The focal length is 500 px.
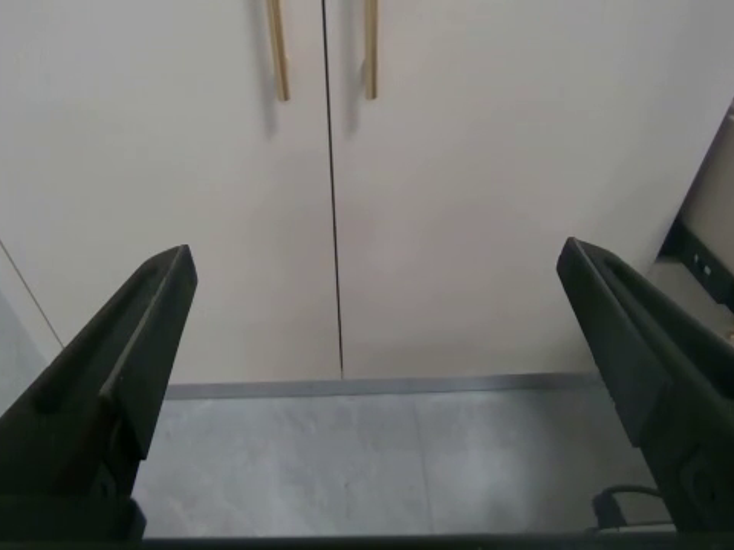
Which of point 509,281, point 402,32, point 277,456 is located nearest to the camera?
point 402,32

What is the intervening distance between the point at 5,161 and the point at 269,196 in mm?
291

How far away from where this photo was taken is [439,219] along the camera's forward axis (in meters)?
0.605

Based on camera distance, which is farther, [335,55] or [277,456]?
[277,456]

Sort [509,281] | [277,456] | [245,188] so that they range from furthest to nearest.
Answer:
[277,456]
[509,281]
[245,188]

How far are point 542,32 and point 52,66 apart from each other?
0.466 m

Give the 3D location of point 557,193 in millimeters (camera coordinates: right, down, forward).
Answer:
(221, -96, 587)

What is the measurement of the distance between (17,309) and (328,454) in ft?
1.714

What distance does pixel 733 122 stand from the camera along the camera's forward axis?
1.780ft

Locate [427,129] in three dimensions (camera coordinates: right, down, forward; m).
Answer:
(0.063, -0.154, 0.526)

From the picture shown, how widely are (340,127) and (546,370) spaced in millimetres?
538

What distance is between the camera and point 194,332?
70.8 centimetres

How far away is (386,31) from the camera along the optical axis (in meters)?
0.457

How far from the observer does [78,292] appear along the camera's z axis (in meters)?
0.649

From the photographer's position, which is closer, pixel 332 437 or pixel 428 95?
pixel 428 95

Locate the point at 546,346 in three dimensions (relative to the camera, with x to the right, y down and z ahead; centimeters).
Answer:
(27.7, 11.0, 77.5)

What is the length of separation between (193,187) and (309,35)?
0.702 ft

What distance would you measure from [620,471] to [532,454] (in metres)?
0.134

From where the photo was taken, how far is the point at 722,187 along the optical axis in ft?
1.845

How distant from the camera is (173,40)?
0.450 m

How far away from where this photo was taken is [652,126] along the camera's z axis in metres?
0.537

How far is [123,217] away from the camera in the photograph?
575mm
